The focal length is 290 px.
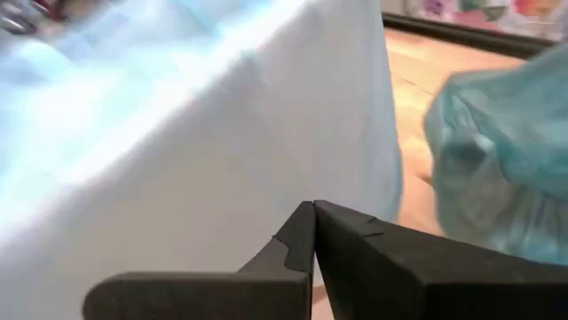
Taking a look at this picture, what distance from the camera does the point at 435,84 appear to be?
0.43 metres

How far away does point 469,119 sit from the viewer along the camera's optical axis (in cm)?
20.3

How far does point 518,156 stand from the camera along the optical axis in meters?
0.17

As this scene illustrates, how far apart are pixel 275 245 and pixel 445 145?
0.20m

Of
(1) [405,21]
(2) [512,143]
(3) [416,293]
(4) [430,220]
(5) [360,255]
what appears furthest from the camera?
(1) [405,21]

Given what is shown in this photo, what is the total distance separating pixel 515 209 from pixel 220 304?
0.23 metres

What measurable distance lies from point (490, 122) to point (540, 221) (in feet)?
0.23

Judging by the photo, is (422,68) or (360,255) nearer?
(360,255)

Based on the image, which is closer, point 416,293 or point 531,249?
point 416,293

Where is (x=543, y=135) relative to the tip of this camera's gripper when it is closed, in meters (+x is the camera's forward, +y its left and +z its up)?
(0.054, -0.138, 0.034)

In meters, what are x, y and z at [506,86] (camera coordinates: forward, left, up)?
(0.185, -0.144, 0.049)

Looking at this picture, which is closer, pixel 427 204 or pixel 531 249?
pixel 531 249

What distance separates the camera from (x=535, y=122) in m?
0.17

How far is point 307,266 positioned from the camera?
0.201ft

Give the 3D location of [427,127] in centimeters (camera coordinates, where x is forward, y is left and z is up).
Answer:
(27.5, -13.7, 3.3)

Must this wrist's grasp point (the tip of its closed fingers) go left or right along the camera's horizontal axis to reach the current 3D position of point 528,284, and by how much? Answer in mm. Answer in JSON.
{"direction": "right", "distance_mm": 19}

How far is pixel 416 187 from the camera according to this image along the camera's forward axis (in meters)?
0.35

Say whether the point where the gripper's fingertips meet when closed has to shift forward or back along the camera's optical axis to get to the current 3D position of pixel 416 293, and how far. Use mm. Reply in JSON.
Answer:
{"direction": "back", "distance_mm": 75}

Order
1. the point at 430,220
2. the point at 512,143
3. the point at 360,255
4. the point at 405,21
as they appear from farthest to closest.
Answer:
1. the point at 405,21
2. the point at 430,220
3. the point at 512,143
4. the point at 360,255

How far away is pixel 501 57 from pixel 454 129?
0.954 feet

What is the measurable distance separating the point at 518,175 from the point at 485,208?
0.03 m

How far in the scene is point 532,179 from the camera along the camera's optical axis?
0.17 metres

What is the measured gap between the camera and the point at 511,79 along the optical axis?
18.3 cm

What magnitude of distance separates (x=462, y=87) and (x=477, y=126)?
0.04 metres

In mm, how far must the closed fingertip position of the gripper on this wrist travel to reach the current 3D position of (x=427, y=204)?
269

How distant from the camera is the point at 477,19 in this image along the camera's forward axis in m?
1.25

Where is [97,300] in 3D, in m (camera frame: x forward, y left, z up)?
(0.038, 0.025, -0.018)
